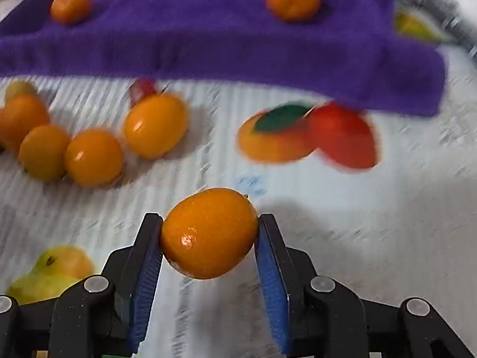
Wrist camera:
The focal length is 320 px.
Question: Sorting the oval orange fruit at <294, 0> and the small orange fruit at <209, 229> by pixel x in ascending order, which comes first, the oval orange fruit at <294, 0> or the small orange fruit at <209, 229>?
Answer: The small orange fruit

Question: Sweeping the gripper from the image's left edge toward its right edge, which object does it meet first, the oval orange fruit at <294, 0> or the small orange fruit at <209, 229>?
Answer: The small orange fruit

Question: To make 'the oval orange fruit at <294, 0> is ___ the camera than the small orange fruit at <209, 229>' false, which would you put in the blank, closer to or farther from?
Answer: Closer to

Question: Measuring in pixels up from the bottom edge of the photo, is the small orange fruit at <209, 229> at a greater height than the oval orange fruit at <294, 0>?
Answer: No

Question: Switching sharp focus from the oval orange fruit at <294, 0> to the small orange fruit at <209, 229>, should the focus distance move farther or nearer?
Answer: Nearer

